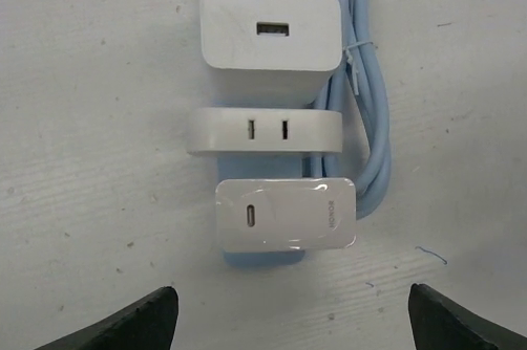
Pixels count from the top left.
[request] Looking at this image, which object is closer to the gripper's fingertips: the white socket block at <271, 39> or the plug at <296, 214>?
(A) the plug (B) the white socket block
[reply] A
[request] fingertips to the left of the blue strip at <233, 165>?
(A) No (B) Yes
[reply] A
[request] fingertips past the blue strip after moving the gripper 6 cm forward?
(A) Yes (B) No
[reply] B
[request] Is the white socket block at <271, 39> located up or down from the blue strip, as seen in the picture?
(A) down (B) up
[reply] B
